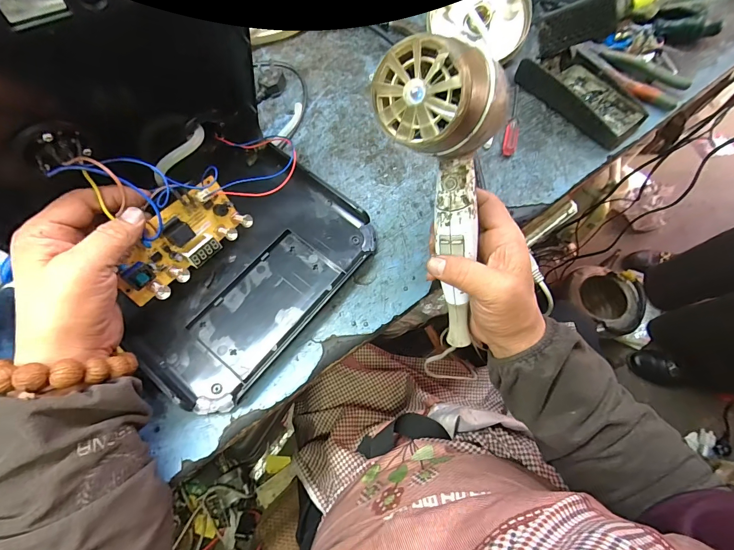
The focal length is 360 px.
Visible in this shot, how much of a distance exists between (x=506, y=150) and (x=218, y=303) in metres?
0.38

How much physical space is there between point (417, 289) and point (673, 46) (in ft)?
1.80

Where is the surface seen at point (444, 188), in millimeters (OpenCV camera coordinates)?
(64, -72, 295)

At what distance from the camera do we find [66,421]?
23.8 centimetres

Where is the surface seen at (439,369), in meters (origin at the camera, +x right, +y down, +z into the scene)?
(0.136, 0.178, 0.675)

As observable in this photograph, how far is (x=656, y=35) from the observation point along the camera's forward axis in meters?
0.51

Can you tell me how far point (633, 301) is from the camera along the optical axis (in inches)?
41.56

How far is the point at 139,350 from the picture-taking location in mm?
336

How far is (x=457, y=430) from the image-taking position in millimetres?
451

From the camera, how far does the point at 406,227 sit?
406 millimetres

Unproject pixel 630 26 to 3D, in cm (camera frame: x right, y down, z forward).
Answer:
(37.9, -35.8, 51.3)

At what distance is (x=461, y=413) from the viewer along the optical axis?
0.44m

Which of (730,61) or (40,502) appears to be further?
(730,61)

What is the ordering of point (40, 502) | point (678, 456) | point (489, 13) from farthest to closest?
point (489, 13) → point (678, 456) → point (40, 502)

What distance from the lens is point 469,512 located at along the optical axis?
10.97 inches

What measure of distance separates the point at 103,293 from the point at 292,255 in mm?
171

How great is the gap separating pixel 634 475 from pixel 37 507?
0.44 m

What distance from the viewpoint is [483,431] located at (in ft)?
1.49

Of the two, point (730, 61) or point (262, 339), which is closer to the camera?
point (262, 339)

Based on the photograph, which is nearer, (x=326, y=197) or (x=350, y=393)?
(x=326, y=197)

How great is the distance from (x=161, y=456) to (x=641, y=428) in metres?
0.42

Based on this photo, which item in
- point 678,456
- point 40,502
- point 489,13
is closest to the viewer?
point 40,502

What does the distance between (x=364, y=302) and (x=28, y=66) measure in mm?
329
